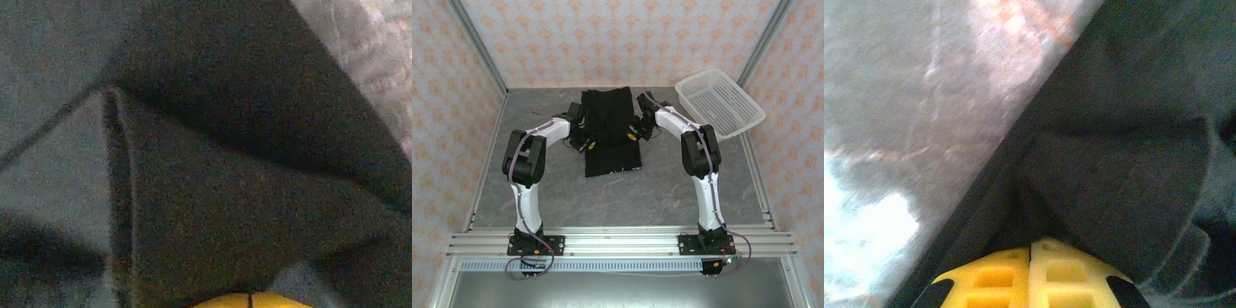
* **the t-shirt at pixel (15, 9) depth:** 103 millimetres
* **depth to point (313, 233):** 90 millimetres
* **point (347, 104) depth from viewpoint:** 85 millimetres
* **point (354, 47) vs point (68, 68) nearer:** point (354, 47)
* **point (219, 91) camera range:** 92 millimetres
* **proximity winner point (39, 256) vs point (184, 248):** point (184, 248)
